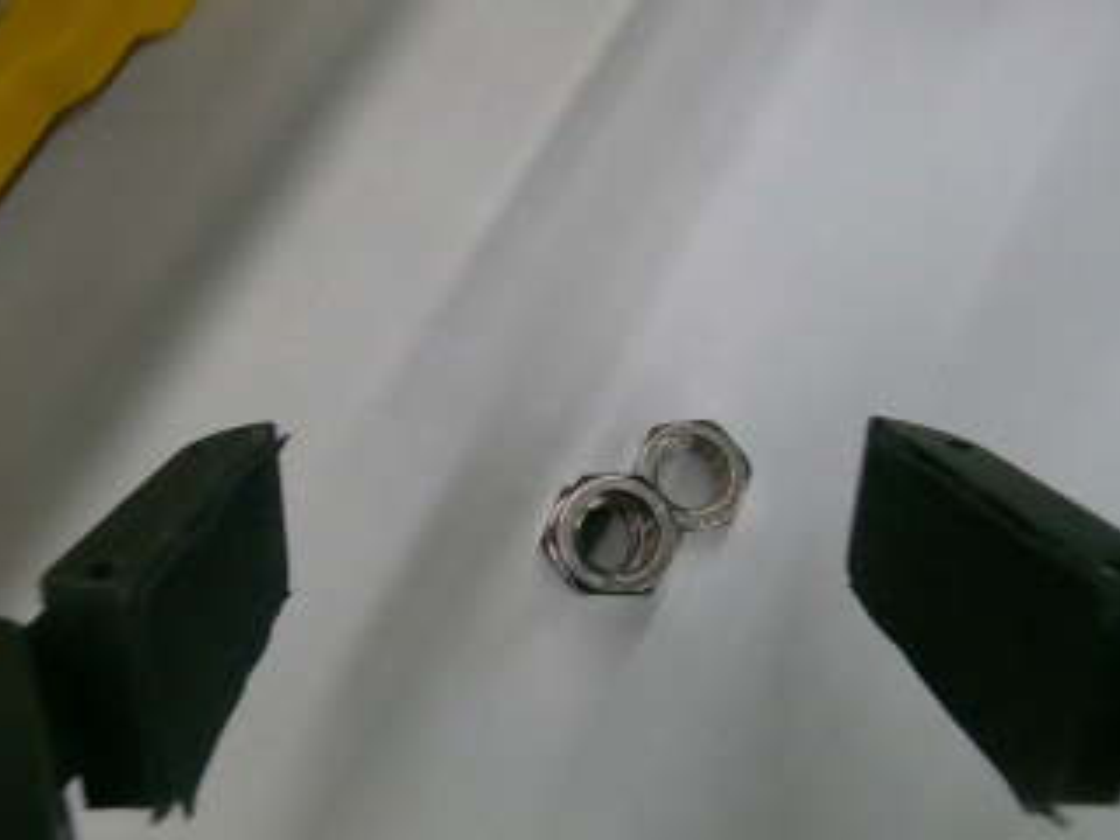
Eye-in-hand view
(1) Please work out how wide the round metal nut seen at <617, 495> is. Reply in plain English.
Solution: The true width of the round metal nut seen at <617, 495> is 2.4 centimeters.
